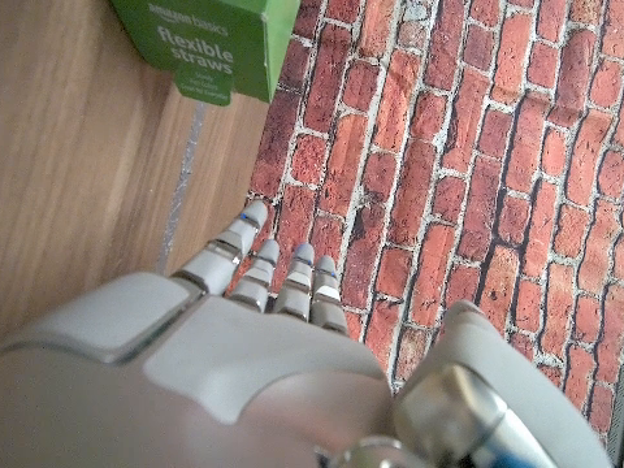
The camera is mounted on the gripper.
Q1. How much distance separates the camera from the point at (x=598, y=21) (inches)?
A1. 22.4

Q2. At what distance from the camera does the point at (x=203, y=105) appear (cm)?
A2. 27.5

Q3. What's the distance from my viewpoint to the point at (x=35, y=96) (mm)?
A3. 124

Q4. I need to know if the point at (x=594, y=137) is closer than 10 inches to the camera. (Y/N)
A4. N.

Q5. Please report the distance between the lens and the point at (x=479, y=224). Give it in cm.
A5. 55.0

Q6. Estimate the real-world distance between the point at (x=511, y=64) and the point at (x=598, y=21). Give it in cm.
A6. 20.9

